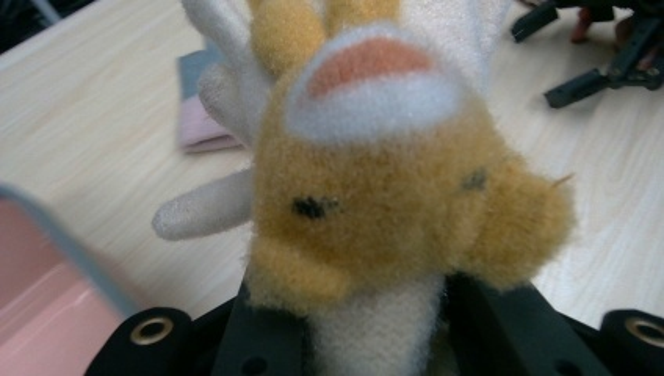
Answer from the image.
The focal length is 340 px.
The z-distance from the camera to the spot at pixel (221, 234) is 9.8 in.
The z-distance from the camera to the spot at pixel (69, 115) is 11.9 in.
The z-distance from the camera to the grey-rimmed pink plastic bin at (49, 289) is 9.0 in.
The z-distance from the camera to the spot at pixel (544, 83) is 12.3 in.
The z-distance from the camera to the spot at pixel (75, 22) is 14.2 in.
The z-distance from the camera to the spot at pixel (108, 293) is 5.7 in.
